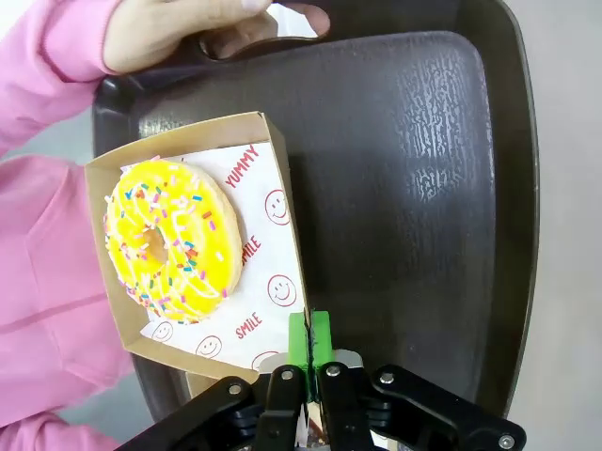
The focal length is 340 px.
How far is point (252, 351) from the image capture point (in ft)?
0.576

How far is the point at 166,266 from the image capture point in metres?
0.159

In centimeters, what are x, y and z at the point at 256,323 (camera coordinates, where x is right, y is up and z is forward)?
(-2.3, -4.9, 17.3)

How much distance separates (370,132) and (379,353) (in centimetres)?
13.4

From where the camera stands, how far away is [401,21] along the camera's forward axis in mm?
156

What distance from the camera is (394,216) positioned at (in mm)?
184

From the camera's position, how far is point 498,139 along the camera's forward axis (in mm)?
155

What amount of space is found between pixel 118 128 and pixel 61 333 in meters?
0.297

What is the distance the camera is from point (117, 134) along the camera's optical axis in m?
0.228

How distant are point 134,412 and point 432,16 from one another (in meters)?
2.666

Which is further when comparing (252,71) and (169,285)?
(252,71)

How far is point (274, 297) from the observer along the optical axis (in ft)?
0.547

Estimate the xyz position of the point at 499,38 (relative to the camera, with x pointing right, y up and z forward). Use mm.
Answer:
(99, 96, 130)

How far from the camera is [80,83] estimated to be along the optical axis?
18.6cm

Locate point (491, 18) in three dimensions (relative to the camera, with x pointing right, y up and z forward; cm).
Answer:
(9.5, 10.5, 12.6)

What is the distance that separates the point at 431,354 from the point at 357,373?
0.111 metres

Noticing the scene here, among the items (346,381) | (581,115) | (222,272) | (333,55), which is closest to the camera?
(346,381)

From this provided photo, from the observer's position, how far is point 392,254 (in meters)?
0.188

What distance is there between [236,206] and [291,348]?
76 mm

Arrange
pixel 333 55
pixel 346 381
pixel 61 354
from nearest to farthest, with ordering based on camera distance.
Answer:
pixel 346 381
pixel 333 55
pixel 61 354

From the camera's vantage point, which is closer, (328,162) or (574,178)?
(328,162)

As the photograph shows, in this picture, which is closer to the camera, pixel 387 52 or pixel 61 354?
pixel 387 52

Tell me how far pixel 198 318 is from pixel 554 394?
0.486 m
